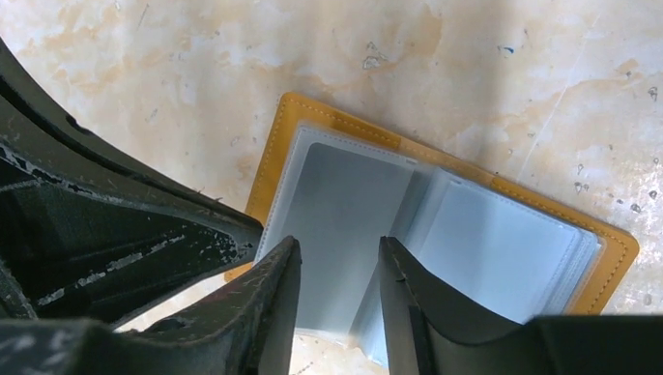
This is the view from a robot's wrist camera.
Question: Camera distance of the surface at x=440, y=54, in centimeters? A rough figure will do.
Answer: 18 centimeters

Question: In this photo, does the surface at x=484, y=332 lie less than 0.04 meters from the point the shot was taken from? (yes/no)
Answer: no

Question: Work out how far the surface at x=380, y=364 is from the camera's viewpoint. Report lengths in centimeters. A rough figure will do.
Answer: 20 centimeters

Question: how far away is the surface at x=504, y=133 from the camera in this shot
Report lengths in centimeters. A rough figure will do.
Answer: 17 centimeters

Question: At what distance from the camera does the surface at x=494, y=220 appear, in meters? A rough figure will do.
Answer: 0.16 meters

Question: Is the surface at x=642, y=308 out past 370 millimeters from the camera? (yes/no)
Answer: no

